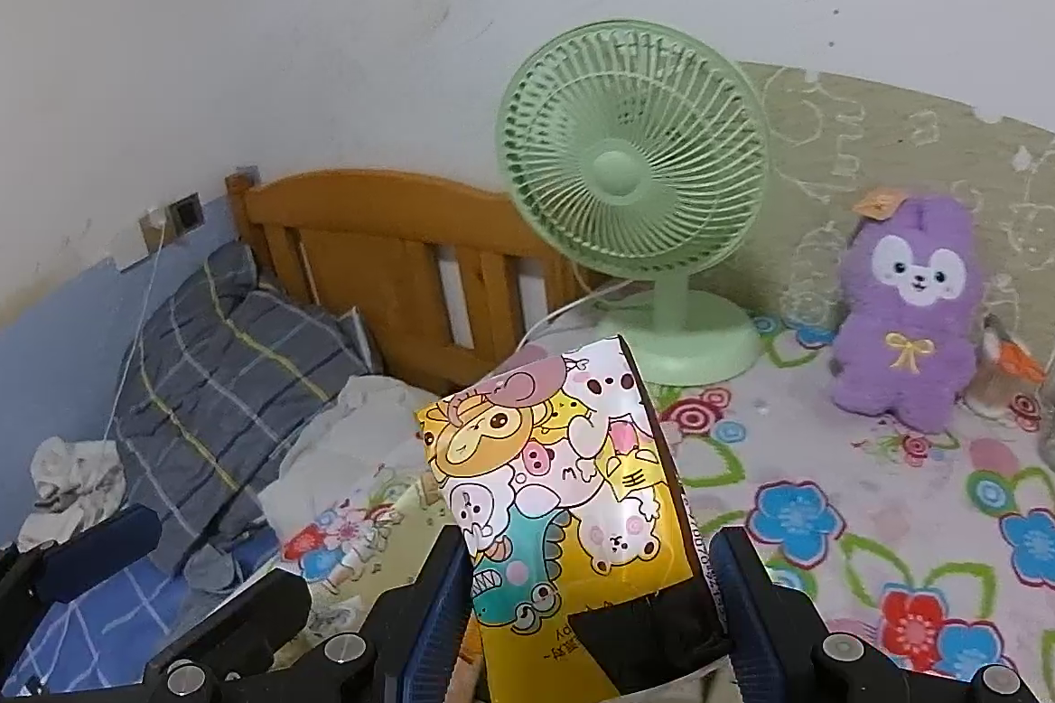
Which way does the purple plush toy travel if it's shoved inward, toward the photo's middle, left or right?
left
If the purple plush toy gets towed away from the middle of the image, which side goes last, right or left?
left
Were both items moved onto the same ray from the camera without changing their distances, which would be the occluder, the cartoon-print tissue pack or the green desk fan?
the cartoon-print tissue pack
Does a band rising from the image's bottom edge touch the green desk fan before it touches the cartoon-print tissue pack?
no
Would someone be mistaken to describe the cartoon-print tissue pack as bigger than the purple plush toy?
yes
